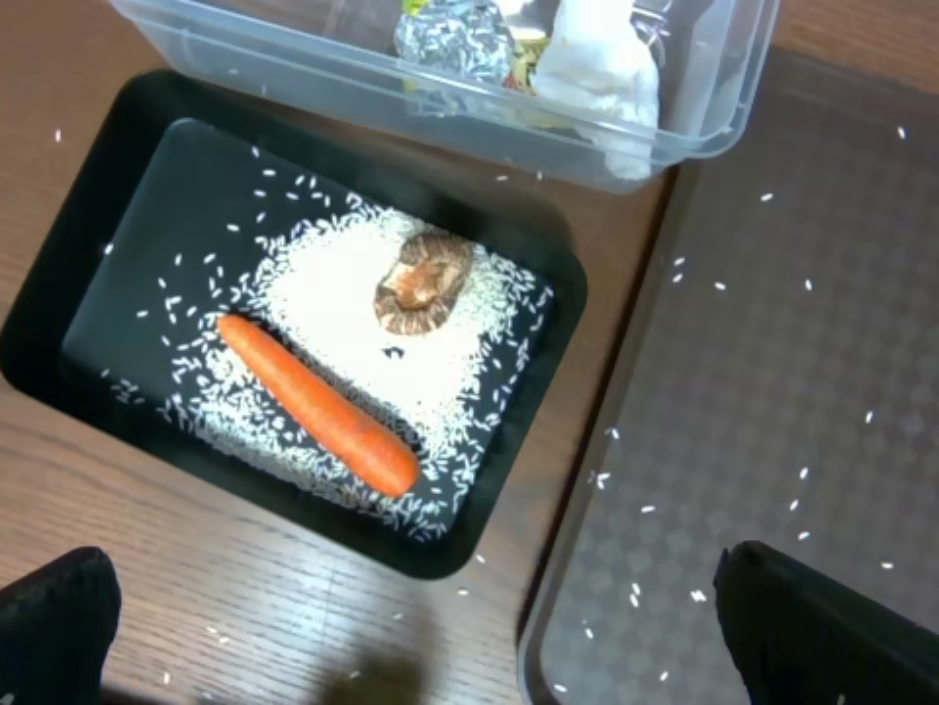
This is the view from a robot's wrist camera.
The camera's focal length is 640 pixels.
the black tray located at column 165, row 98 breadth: 28.2 centimetres
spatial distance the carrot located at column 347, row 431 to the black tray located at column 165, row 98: 21.8 centimetres
